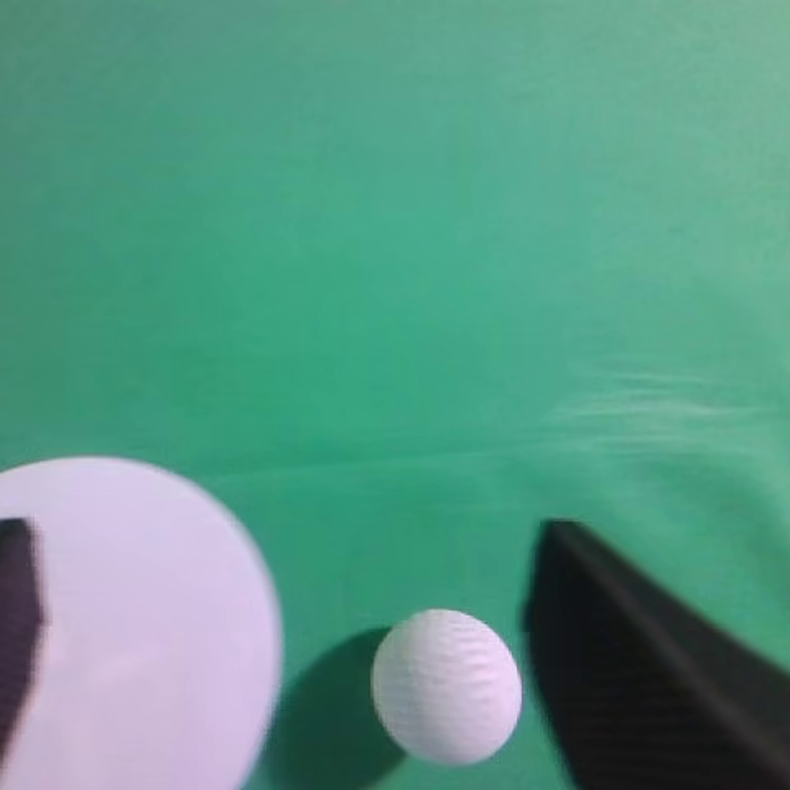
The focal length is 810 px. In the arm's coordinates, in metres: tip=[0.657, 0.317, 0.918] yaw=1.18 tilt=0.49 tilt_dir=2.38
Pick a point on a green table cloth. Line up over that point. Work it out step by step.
Green table cloth: pixel (376, 280)
Where the gripper would land: (215, 514)
Offset right in the picture ≈ 0.046 m
Offset up in the picture ≈ 0.067 m
Picture right, in the arm's axes = (cos(yaw), sin(yaw)) = (cos(1.18), sin(1.18)) = (0.381, 0.925)
Picture up, in the arm's axes = (-sin(yaw), cos(yaw)) = (-0.925, 0.381)
Move = offset right * picture right + offset up * picture up = 0.046 * (0.381, 0.925) + 0.067 * (-0.925, 0.381) = (-0.044, 0.068) m
Target = tip + move = (0.657, 0.317) + (-0.044, 0.068) = (0.613, 0.385) m
Distance to move = sqrt((-0.044)^2 + 0.068^2) = 0.081 m
Lined up before the move (within 0.02 m)? 0.081 >= 0.02, so no
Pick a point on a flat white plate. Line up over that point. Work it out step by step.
Flat white plate: pixel (162, 624)
Where the gripper would land: (215, 514)
Offset right in the picture ≈ -0.013 m
Offset up in the picture ≈ -0.028 m
Picture right, in the arm's axes = (cos(yaw), sin(yaw)) = (cos(1.18), sin(1.18)) = (0.381, 0.925)
Picture up, in the arm's axes = (-sin(yaw), cos(yaw)) = (-0.925, 0.381)
Move = offset right * picture right + offset up * picture up = -0.013 * (0.381, 0.925) + (-0.028) * (-0.925, 0.381) = (0.021, -0.023) m
Target = tip + move = (0.657, 0.317) + (0.021, -0.023) = (0.678, 0.294) m
Distance to move = sqrt(0.021^2 + (-0.023)^2) = 0.031 m
Lined up before the move (within 0.02 m)? 0.031 >= 0.02, so no
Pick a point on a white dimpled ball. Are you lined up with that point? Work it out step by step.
White dimpled ball: pixel (446, 688)
Where the gripper would land: (215, 514)
Offset right in the picture ≈ 0.057 m
Offset up in the picture ≈ -0.042 m
Picture right, in the arm's axes = (cos(yaw), sin(yaw)) = (cos(1.18), sin(1.18)) = (0.381, 0.925)
Picture up, in the arm's axes = (-sin(yaw), cos(yaw)) = (-0.925, 0.381)
Move = offset right * picture right + offset up * picture up = 0.057 * (0.381, 0.925) + (-0.042) * (-0.925, 0.381) = (0.061, 0.037) m
Target = tip + move = (0.657, 0.317) + (0.061, 0.037) = (0.718, 0.354) m
Distance to move = sqrt(0.061^2 + 0.037^2) = 0.071 m
Lined up (within 0.02 m)? 0.071 >= 0.02, so no
